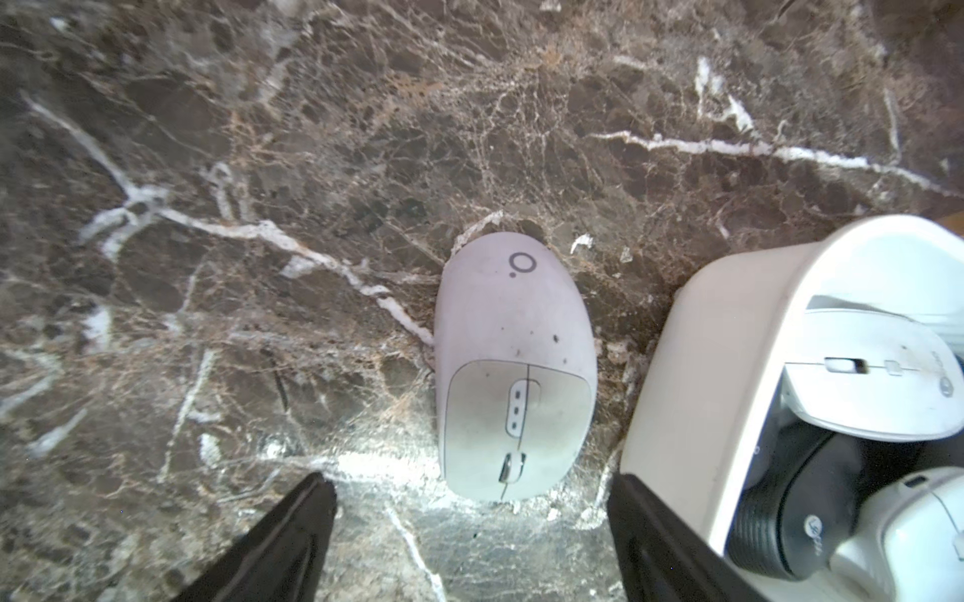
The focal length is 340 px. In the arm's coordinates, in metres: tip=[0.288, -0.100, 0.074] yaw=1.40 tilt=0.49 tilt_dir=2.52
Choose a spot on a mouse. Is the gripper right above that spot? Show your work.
Mouse: at (513, 331)
Going straight down, the gripper lands at: (452, 440)
Gap right in the picture ≈ 0.021 m
Gap up in the picture ≈ 0.039 m
Picture right, in the arm's axes = (cos(yaw), sin(yaw)) = (cos(1.40), sin(1.40)) = (0.170, 0.985)
Picture up, in the arm's axes = (-sin(yaw), cos(yaw)) = (-0.985, 0.170)
Move = gap right × picture right + gap up × picture up = 0.021 × (0.170, 0.985) + 0.039 × (-0.985, 0.170) = (-0.035, 0.027) m
New position = tip + move = (0.288, -0.100) + (-0.035, 0.027) = (0.253, -0.073) m
Distance to move = √((-0.035)² + 0.027²) = 0.044 m
Lined up (within 0.02 m)? 0.044 ≥ 0.02, so no
